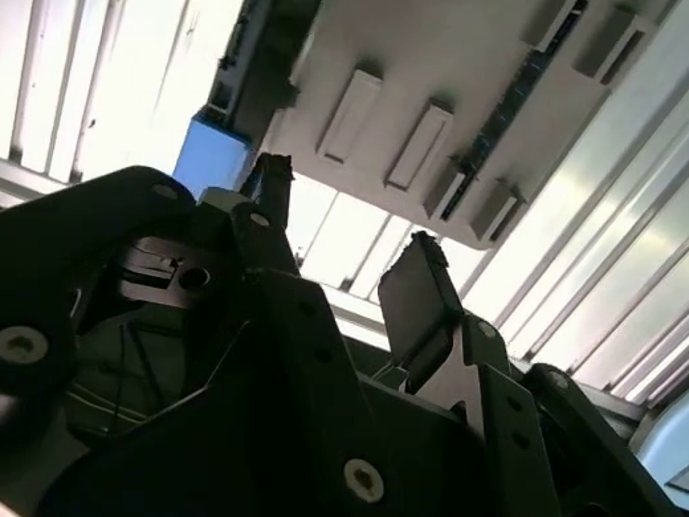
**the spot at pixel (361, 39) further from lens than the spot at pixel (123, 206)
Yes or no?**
Yes

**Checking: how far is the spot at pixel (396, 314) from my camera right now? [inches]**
5.7 inches

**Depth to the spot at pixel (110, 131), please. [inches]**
12.7 inches

